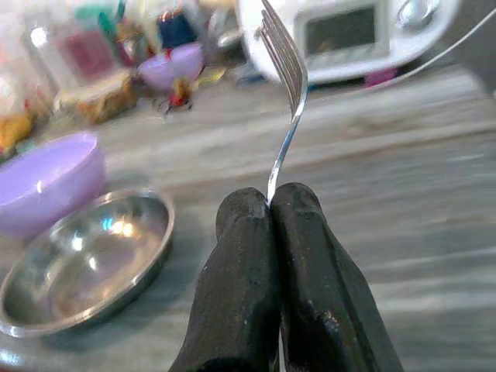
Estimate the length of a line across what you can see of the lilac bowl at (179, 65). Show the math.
Physical size ≈ 12.6 cm
Edge pixels: (144, 79), (203, 57)
Size in pixels = √((203 − 144)² + (79 − 57)²) = 63 px
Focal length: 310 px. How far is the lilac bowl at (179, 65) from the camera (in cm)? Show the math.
Distance = focal length × physical size ÷ size in pixels = 310 × 12.6 ÷ 63 = 62.0 cm
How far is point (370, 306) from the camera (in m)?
0.060
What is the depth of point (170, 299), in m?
0.222
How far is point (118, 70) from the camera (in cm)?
68.3
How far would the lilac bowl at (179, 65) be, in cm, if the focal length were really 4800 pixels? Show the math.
Distance = focal length × physical size ÷ size in pixels = 4800 × 12.6 ÷ 63 = 960.0 cm
